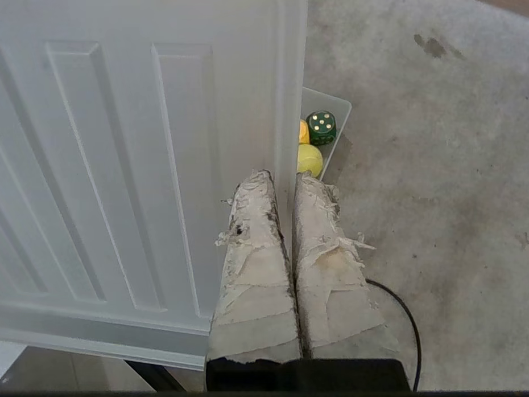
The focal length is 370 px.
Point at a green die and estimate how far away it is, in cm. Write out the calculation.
Location: (321, 120)
Edge pixels: (319, 111), (325, 143)
Size in the image = sqrt((325 - 319)^2 + (143 - 111)^2) = 33 px
Real size ≈ 5.9 cm
Distance from the camera = focal length * real size / size in the image = 370 * 5.9 / 33 = 66.2 cm
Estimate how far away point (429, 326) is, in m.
0.59
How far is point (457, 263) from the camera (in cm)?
61.2
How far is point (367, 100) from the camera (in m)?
0.72
